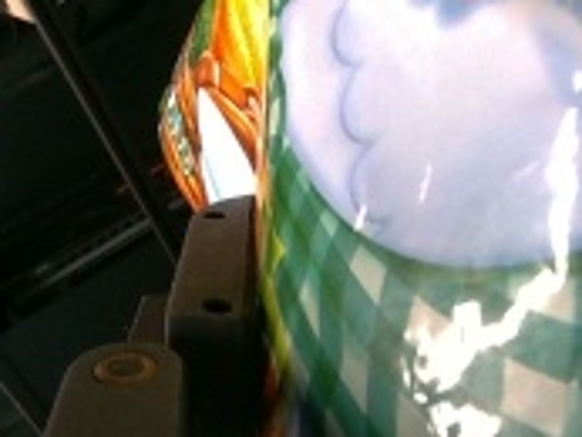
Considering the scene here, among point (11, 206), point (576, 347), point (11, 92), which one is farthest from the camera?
point (11, 206)

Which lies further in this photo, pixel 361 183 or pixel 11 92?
pixel 11 92

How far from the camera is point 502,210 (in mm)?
67

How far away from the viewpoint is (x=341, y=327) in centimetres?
7.9

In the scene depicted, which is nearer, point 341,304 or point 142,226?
point 341,304

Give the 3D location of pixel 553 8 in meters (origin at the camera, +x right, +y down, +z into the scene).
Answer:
(0.023, -0.018, 0.065)

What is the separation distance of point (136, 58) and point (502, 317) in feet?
6.03

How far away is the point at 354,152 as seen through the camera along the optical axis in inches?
3.13

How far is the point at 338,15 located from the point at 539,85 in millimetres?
27

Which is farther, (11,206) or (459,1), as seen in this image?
(11,206)

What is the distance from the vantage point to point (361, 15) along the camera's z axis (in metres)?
0.08

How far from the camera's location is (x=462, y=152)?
7.0cm

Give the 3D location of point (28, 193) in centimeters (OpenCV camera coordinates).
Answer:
(-68.5, -6.4, 191.2)

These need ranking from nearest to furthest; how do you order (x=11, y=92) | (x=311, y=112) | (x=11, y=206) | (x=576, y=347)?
(x=576, y=347)
(x=311, y=112)
(x=11, y=92)
(x=11, y=206)

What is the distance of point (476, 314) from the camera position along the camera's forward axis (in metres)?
0.07

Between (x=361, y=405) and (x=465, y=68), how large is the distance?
0.04 m

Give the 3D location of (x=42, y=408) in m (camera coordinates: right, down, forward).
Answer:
(-0.540, 0.413, 1.561)

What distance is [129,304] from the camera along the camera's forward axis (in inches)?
61.56

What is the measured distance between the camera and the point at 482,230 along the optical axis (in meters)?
0.07

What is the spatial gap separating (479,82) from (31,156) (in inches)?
73.58

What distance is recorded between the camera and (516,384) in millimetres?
65

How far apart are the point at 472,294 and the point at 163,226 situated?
119.7cm
